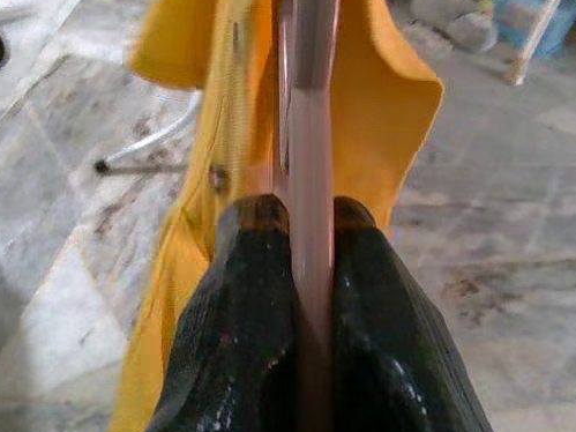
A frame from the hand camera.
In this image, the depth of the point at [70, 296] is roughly 85.3 cm.
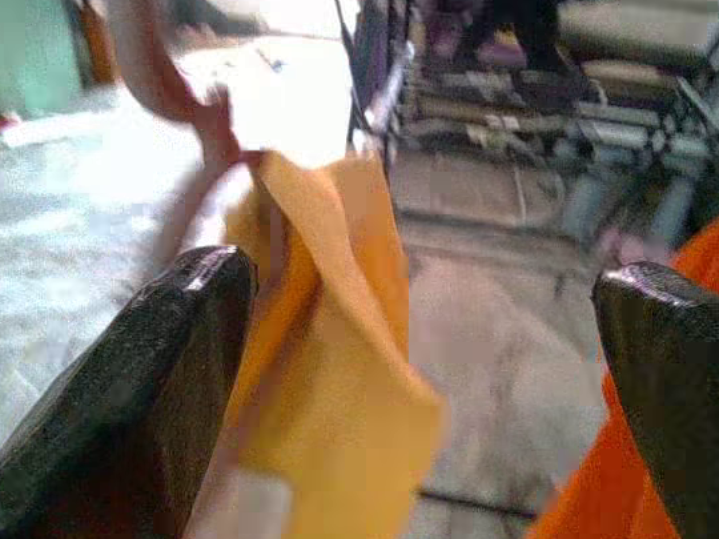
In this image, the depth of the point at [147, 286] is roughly 8.0 cm.
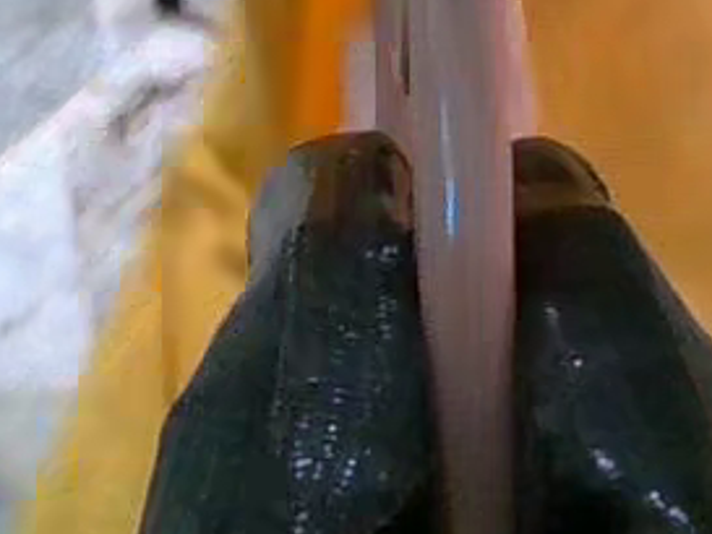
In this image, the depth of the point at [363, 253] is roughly 6.8 cm.
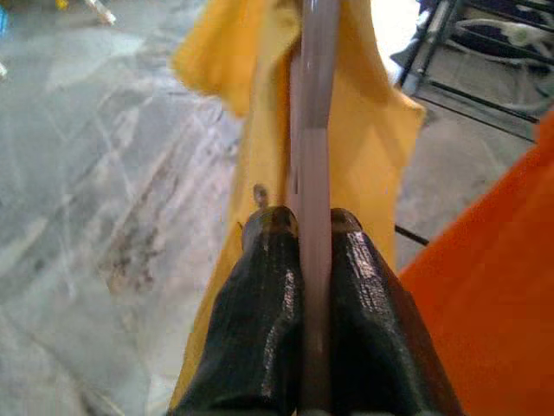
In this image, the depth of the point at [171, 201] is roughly 97.9 cm.
